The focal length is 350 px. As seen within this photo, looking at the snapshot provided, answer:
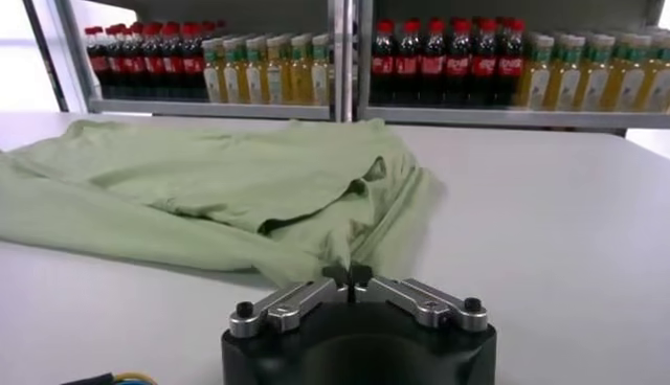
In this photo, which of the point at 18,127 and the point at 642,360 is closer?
the point at 642,360

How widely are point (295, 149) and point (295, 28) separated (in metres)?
0.99

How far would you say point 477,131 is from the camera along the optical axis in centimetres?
55.7

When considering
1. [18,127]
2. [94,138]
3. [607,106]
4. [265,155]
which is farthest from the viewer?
[607,106]

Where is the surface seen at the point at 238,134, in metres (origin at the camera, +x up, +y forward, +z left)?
(0.097, 0.542, 0.157)

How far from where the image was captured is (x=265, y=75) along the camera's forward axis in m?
1.08

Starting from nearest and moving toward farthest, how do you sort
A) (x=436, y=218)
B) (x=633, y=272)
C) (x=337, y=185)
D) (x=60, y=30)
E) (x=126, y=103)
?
(x=633, y=272) → (x=436, y=218) → (x=337, y=185) → (x=126, y=103) → (x=60, y=30)

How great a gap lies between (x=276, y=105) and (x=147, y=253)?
898mm

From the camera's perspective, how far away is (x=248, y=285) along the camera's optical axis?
0.26 meters

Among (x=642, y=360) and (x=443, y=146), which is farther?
(x=443, y=146)

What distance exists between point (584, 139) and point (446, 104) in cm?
53.8

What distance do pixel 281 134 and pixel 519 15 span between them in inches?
41.93

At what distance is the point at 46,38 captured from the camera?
185.7 centimetres

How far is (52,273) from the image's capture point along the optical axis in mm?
253

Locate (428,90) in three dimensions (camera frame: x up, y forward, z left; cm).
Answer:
(31.0, 101.4, -26.3)

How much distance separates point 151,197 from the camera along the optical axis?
0.36 meters

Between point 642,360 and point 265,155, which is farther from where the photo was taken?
point 265,155

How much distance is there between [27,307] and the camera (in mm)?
223

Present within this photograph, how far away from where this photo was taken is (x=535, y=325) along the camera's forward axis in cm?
20.5

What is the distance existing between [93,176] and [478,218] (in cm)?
41.9

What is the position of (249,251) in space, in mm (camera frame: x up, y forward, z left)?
(-41, 257, 66)

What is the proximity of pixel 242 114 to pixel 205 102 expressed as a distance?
0.433 ft

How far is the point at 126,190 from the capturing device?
0.37 m
